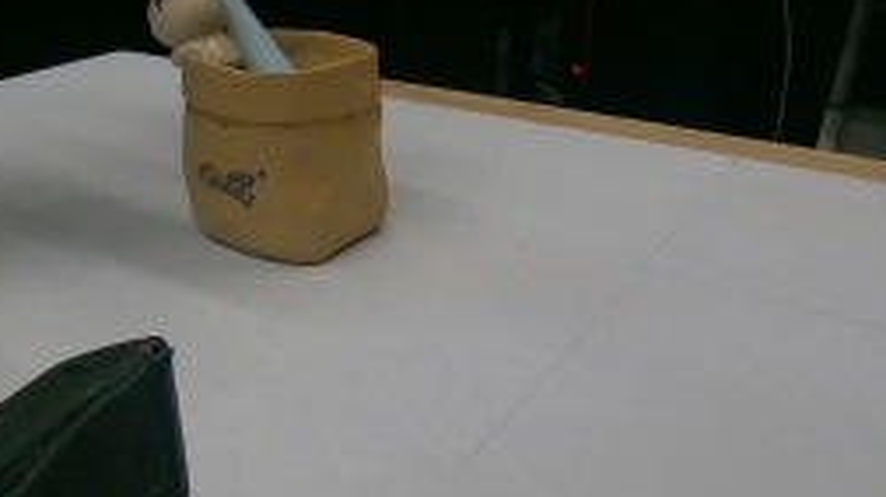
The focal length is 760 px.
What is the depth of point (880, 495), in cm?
20.2
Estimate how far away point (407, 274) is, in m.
0.301
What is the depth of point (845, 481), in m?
0.206
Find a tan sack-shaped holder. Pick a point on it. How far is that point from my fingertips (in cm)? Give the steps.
Where the fingertips would meet: at (552, 387), depth ≈ 11.2 cm
Tan sack-shaped holder: at (278, 141), depth ≈ 28.1 cm
Forward = object depth − fingertip depth = 28.1 − 11.2 = 16.9 cm
Right of the fingertips ≈ -8.8 cm
Down from the fingertips ≈ -8.1 cm
Total distance = √(forward² + right² + down²) = √(16.9² + (-8.8)² + (-8.1)²) = 20.7 cm
